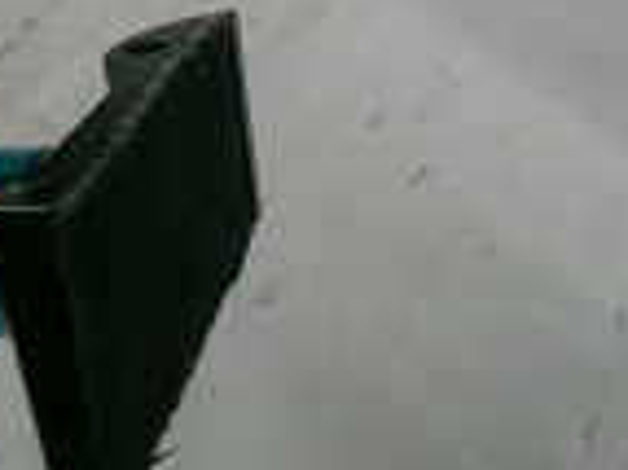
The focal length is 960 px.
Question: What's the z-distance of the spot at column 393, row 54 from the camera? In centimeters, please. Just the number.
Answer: 17.7

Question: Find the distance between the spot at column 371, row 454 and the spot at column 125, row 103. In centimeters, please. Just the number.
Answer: 6.9

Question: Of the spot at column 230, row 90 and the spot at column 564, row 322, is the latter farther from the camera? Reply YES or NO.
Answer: YES

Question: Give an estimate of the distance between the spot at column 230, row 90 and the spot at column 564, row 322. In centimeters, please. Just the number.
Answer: 6.5

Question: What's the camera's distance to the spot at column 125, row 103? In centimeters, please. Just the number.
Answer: 9.2

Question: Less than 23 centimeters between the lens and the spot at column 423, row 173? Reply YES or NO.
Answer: YES

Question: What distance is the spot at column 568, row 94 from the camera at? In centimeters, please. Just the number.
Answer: 16.5

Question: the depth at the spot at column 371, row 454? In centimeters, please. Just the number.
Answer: 13.9

